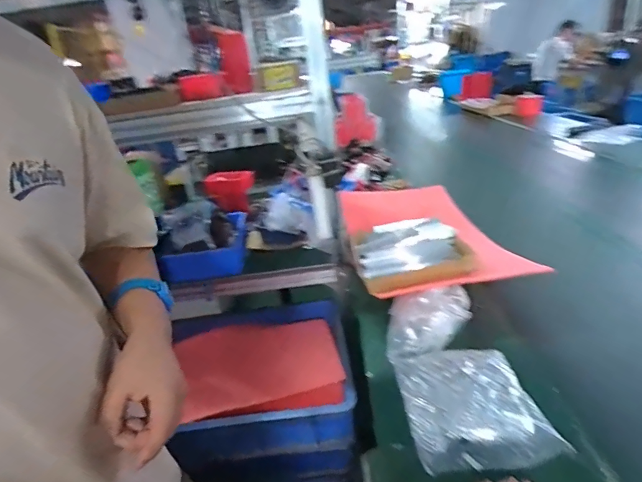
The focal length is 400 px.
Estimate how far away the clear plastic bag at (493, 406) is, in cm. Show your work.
Edge pixels: (416, 450), (576, 451)
True span ≈ 24.2 cm
Apparent span = √((576 − 416)² + (451 − 450)²) = 160 px
Distance = focal length × true span ÷ apparent span = 400 × 24.2 ÷ 160 = 60.5 cm
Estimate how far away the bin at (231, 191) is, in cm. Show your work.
Edge pixels: (203, 182), (254, 182)
True span ≈ 19.5 cm
Apparent span = 254 − 203 = 51 px
Distance = focal length × true span ÷ apparent span = 400 × 19.5 ÷ 51 = 152.9 cm
